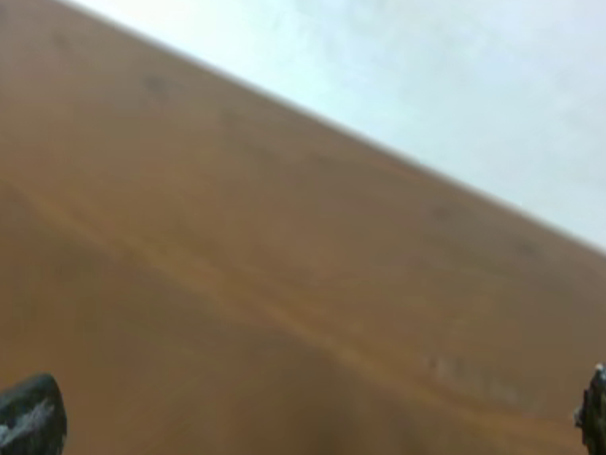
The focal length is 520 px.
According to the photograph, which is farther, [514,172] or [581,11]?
[514,172]

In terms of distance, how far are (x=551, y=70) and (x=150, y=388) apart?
47.8 cm

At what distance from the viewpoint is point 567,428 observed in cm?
32.6

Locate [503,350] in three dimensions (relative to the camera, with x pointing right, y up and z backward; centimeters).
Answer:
(14.6, -9.0, -37.0)

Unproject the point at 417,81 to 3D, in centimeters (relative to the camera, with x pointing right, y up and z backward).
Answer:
(12.3, 15.6, -55.8)

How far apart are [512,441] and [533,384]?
62 mm

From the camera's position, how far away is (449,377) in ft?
1.079

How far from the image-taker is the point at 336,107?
598 millimetres

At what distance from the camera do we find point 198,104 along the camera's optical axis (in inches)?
20.90

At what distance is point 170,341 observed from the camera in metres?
0.283

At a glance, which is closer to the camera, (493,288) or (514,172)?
(493,288)

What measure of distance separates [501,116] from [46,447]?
1.795ft

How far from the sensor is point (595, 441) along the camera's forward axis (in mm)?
88

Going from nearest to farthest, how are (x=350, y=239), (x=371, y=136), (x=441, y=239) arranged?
(x=350, y=239), (x=441, y=239), (x=371, y=136)

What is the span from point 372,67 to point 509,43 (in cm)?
14.0

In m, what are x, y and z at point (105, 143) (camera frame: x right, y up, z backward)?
(-0.158, 0.067, -0.419)

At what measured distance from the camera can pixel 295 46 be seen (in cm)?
58.3

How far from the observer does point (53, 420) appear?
0.092 meters

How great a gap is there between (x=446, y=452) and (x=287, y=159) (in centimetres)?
30.3

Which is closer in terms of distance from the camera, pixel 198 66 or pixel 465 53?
pixel 465 53

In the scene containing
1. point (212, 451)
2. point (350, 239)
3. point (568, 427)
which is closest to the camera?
point (212, 451)

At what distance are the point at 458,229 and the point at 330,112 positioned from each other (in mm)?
210

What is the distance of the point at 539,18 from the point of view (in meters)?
0.497
